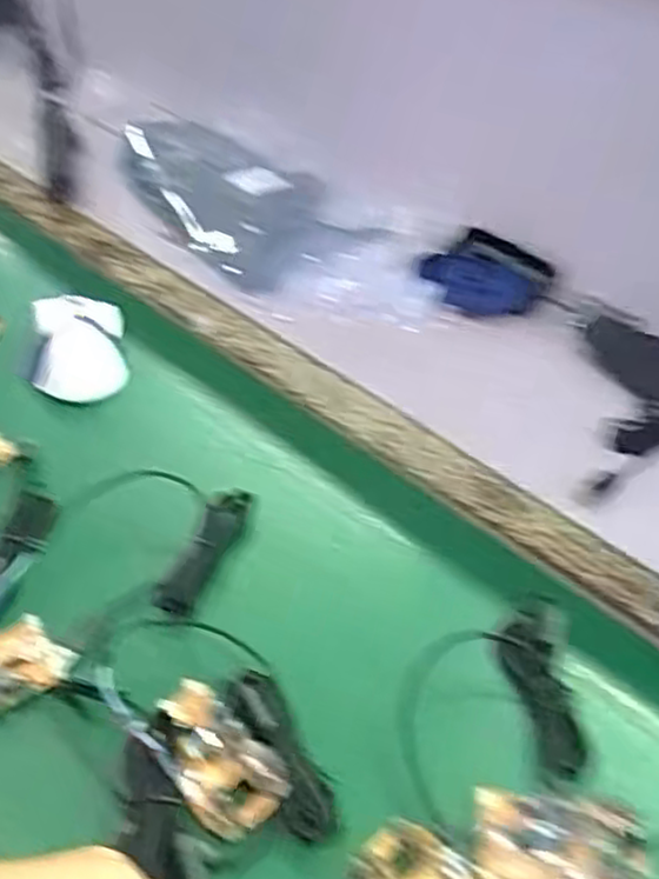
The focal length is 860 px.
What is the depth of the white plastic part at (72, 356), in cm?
68.4
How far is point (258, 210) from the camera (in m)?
0.819
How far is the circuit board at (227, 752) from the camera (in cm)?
43.7
